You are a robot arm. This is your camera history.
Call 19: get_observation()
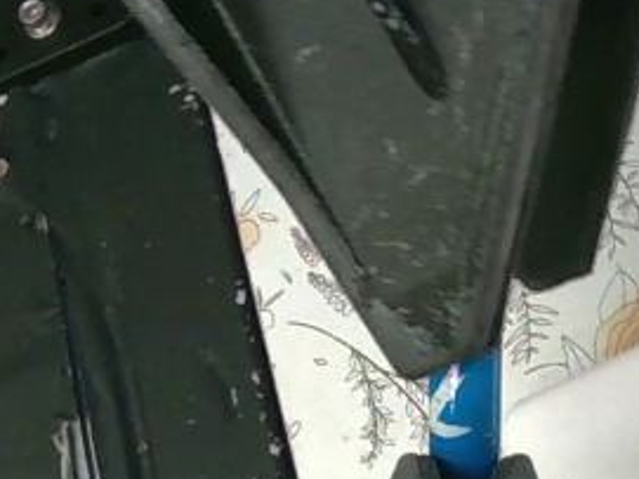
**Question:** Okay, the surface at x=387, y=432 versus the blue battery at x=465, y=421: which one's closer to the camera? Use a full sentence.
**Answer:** Of the blue battery at x=465, y=421 and the surface at x=387, y=432, the one nearer the lens is the blue battery at x=465, y=421.

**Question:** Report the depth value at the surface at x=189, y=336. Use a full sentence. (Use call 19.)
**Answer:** Judging by eye, the surface at x=189, y=336 is 12.8 inches from the camera.

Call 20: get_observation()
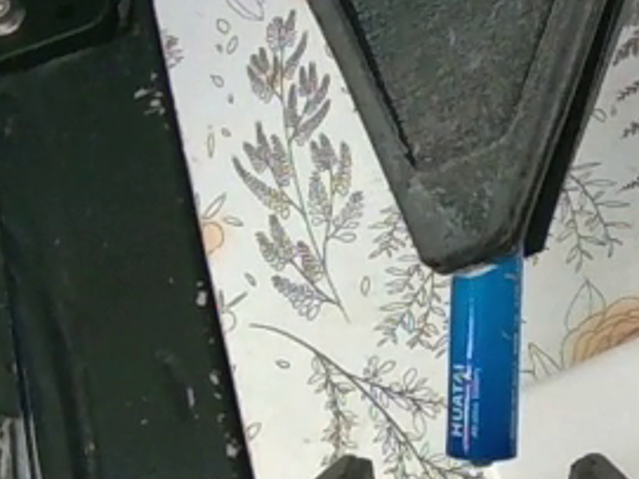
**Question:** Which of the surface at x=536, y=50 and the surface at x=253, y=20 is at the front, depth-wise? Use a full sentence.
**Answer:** In the depth comparison of the surface at x=536, y=50 and the surface at x=253, y=20, the closer one is the surface at x=536, y=50.

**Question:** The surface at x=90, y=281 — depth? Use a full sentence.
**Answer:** The distance between the camera and the surface at x=90, y=281 comes out to 13.1 inches.

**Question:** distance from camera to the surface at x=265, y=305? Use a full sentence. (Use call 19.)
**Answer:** The depth of the surface at x=265, y=305 is 12.6 inches.

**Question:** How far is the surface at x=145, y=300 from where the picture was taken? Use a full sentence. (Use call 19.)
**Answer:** The surface at x=145, y=300 has a depth from the camera of 13.2 inches.

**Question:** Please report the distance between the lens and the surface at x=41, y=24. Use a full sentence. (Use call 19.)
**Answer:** The surface at x=41, y=24 is at a depth of 14.8 inches.

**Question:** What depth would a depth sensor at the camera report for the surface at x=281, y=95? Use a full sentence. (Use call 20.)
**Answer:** In camera coordinates, the surface at x=281, y=95 has a depth of 13.5 inches.

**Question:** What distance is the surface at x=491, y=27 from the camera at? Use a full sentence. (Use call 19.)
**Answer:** The camera depth at the surface at x=491, y=27 is 4.4 inches.

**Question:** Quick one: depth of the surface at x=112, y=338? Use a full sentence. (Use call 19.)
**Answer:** The distance between the camera and the surface at x=112, y=338 comes out to 13.3 inches.

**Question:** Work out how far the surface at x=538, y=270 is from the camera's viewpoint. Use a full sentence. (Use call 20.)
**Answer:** Along the camera's viewing axis, the surface at x=538, y=270 is 11.5 inches out.

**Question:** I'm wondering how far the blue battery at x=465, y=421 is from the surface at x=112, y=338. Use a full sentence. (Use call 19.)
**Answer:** Between the surface at x=112, y=338 and the blue battery at x=465, y=421, the distance is 8.6 inches.

